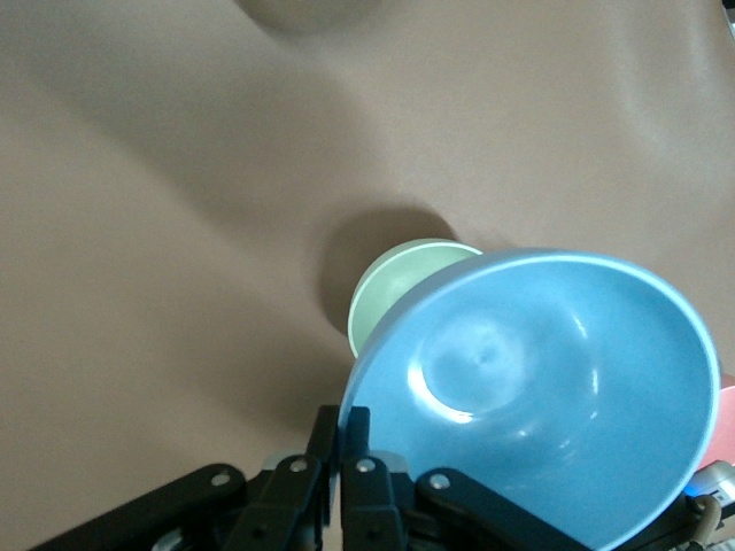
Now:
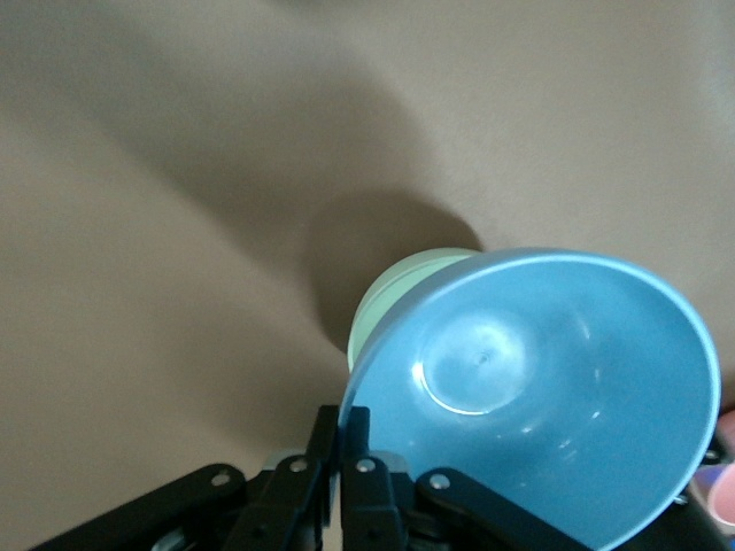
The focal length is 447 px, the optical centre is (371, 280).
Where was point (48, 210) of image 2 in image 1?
[90, 216]
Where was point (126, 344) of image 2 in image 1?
[152, 333]
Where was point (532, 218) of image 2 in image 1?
[497, 214]
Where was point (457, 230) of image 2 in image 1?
[436, 224]
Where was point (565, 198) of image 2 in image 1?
[523, 196]
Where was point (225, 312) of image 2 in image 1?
[239, 302]
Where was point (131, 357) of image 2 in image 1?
[156, 345]
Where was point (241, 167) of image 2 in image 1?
[254, 176]
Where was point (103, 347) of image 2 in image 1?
[132, 336]
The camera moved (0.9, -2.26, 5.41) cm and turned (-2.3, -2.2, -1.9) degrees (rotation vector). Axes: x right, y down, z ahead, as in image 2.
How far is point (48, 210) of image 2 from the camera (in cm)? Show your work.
Same point in image 1: (90, 216)
Lens distortion: small
Corrected for the turn = (90, 216) rotated by (2.3, 2.2, 1.9) degrees = (114, 190)
Disparity in x = 114 − 48 = 66 px
Pixels from centre = 114 − 371 = -257 px
Depth = (focal length × move right − pixels from centre × move ahead) / disparity = (447 × 0.9 − (-257) × 5.41) / 66 = (402.3 − (-1390.37)) / 66 = 1792.67 / 66 = 27.2 cm
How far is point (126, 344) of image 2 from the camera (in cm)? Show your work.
Same point in image 1: (152, 333)
Lens distortion: small
Corrected for the turn = (152, 333) rotated by (2.3, 2.2, 1.9) degrees = (172, 307)
Disparity in x = 172 − 126 = 46 px
Pixels from centre = 172 − 371 = -199 px
Depth = (focal length × move right − pixels from centre × move ahead) / disparity = (447 × 0.9 − (-199) × 5.41) / 46 = (402.3 − (-1076.59)) / 46 = 1478.89 / 46 = 32.1 cm
